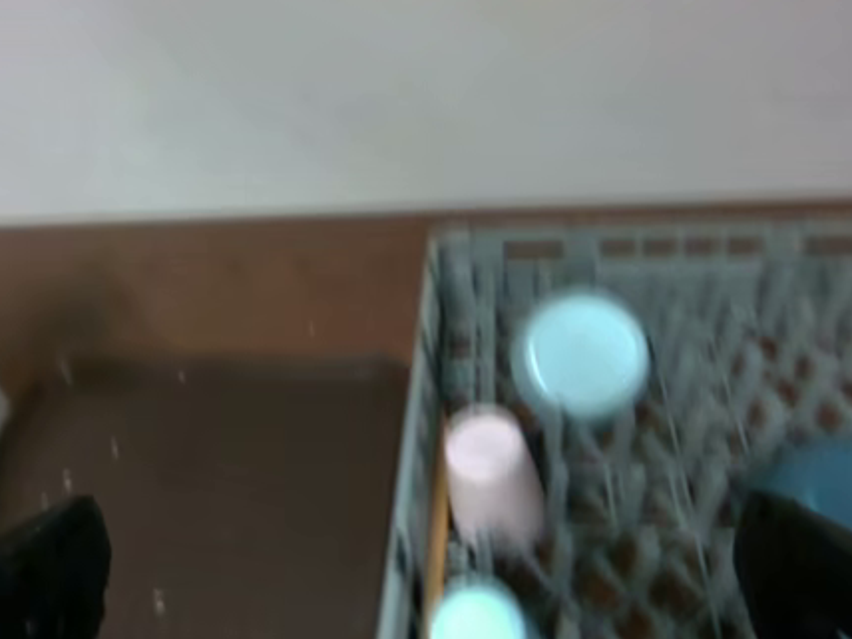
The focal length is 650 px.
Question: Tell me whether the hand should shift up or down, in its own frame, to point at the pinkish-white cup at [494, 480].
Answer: down

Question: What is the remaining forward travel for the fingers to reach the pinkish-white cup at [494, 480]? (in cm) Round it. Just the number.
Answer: 28

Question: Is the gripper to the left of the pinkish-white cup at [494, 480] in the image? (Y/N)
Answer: Y

